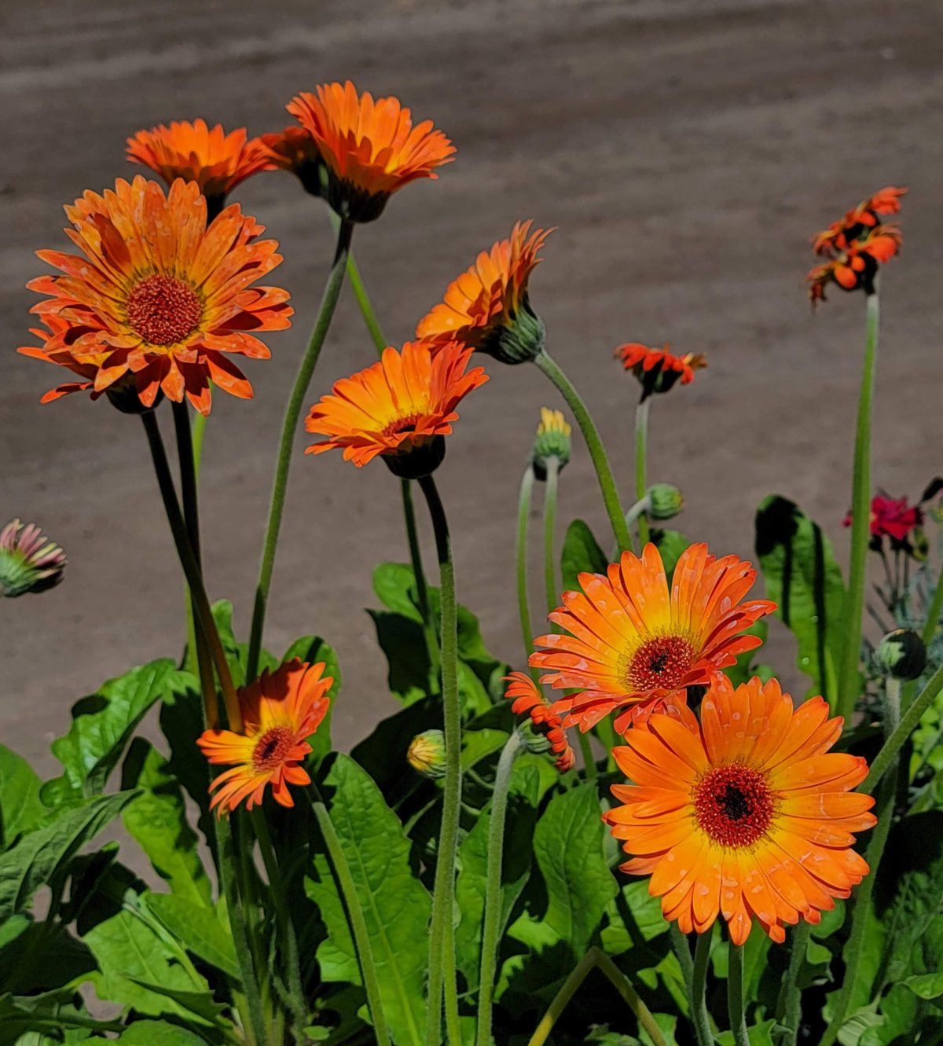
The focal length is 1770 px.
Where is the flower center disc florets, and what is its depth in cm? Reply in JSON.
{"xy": [734, 805], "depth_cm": 56.6}
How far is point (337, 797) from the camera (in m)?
0.74
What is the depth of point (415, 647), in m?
0.92
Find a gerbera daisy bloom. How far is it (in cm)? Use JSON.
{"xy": [741, 811], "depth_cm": 56.5}
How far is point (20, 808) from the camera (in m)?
0.82
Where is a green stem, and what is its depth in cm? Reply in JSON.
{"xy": [290, 442], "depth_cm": 68.9}
